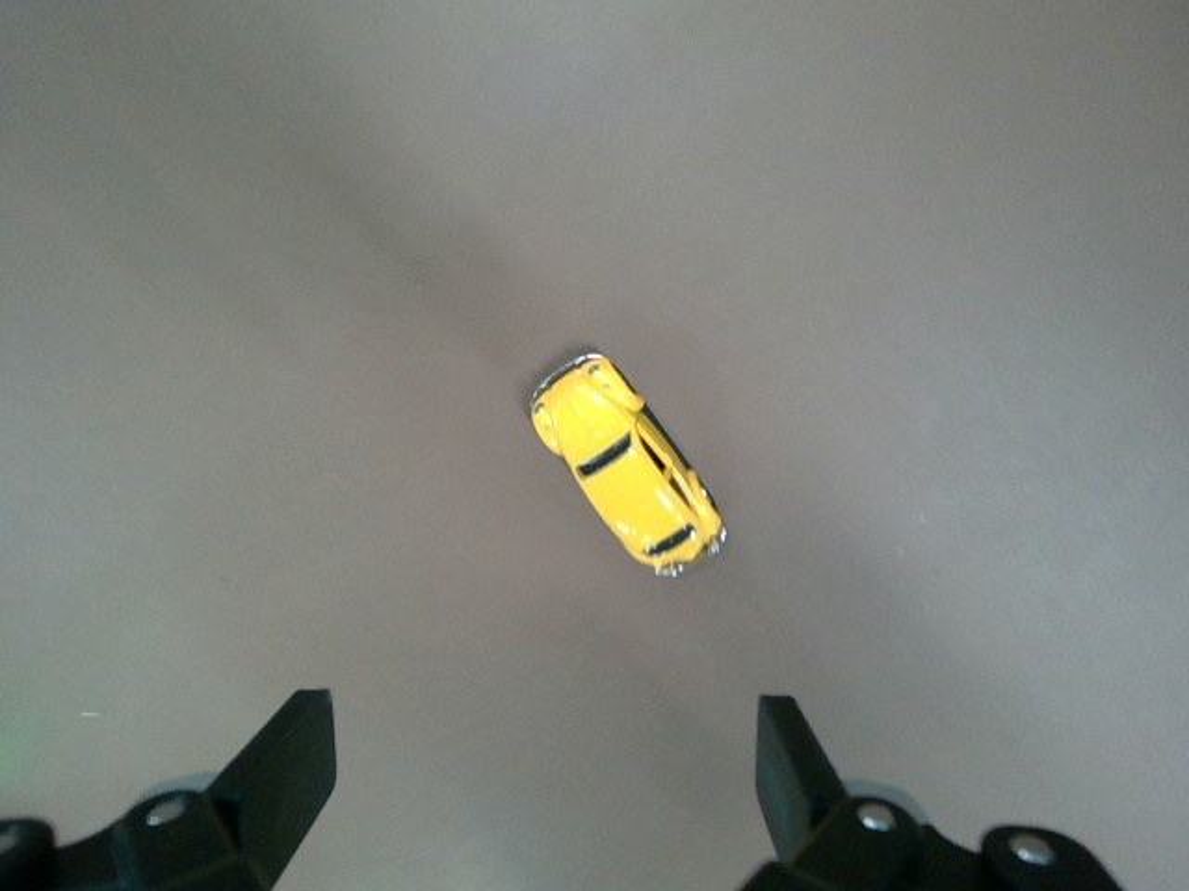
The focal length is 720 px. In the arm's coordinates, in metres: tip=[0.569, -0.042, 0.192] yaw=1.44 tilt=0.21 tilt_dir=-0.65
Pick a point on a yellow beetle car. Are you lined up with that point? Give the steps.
Yellow beetle car: pixel (630, 466)
Spot straight below the gripper: (608, 478)
Error right in the image ≈ 0.009 m
Error up in the image ≈ 0.006 m
Image right, in the arm's axes = (cos(yaw), sin(yaw)) = (cos(1.44), sin(1.44)) = (0.130, 0.991)
Image up, in the arm's axes = (-sin(yaw), cos(yaw)) = (-0.991, 0.130)
Move = error right × image right + error up × image up = 0.009 × (0.130, 0.991) + 0.006 × (-0.991, 0.130) = (-0.005, 0.010) m
Target = tip + move = (0.569, -0.042) + (-0.005, 0.010) = (0.564, -0.032) m
Distance to move = √((-0.005)² + 0.010²) = 0.011 m
Lined up (within 0.02 m)? 0.011 < 0.02, so yes
